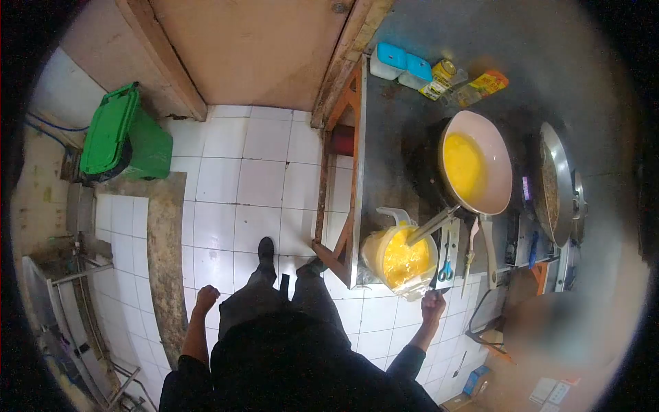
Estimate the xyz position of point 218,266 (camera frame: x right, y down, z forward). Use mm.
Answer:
(-754, 345, 1209)

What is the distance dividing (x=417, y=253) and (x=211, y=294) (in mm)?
629

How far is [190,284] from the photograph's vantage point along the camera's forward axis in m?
1.142

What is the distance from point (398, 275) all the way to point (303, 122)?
4.171 ft

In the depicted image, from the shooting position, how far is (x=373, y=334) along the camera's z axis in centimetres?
143.2

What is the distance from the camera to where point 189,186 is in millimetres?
1174

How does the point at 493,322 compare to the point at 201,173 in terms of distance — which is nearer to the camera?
the point at 201,173

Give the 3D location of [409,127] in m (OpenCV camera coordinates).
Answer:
(0.255, -0.287, 0.634)

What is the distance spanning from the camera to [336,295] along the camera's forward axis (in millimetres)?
1388

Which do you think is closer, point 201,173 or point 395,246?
point 395,246

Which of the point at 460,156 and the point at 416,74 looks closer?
the point at 460,156

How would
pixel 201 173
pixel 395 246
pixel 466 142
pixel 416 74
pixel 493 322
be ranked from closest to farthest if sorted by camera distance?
pixel 395 246
pixel 466 142
pixel 416 74
pixel 201 173
pixel 493 322

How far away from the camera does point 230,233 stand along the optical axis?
123.6 cm

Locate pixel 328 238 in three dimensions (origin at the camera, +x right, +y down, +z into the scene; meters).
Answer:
(-0.033, 0.162, 1.373)

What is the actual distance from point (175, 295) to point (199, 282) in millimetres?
247

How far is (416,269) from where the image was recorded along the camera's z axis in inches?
17.72

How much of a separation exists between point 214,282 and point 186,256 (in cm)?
26.9

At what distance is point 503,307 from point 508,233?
1.963 metres

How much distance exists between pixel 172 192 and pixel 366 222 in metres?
1.343

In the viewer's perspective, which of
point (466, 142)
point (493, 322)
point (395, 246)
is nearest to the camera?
point (395, 246)

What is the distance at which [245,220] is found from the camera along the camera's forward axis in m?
1.282

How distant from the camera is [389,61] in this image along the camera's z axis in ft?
1.818

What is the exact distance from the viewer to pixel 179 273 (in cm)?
112.8
